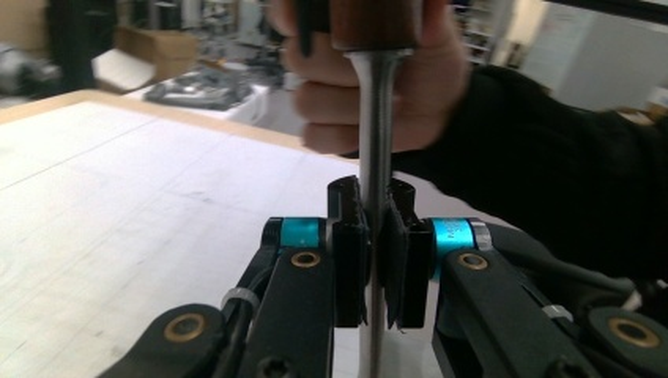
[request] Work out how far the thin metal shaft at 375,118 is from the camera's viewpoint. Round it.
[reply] 9 cm
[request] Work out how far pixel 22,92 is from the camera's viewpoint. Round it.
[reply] 198 cm
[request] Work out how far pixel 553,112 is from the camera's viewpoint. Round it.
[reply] 22 cm
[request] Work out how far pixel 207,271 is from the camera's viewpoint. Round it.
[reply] 29 cm
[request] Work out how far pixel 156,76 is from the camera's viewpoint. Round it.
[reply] 239 cm
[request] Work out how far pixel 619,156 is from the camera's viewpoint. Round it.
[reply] 23 cm
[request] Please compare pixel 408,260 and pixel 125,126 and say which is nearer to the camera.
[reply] Pixel 408,260
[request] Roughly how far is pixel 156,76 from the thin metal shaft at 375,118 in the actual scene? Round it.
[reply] 274 cm
